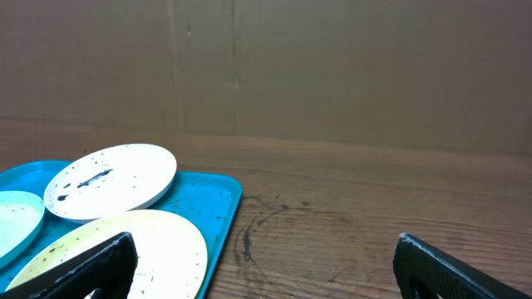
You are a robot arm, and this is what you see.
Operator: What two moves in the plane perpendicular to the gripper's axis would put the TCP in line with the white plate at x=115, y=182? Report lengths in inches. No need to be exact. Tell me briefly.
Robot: The gripper should go 9 inches left and 6 inches down.
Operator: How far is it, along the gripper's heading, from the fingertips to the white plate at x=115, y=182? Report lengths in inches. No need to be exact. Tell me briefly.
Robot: It's 12 inches.
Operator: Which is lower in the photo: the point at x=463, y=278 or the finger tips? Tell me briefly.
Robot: The point at x=463, y=278 is lower in the photo.
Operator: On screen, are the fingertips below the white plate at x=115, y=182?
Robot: Yes.
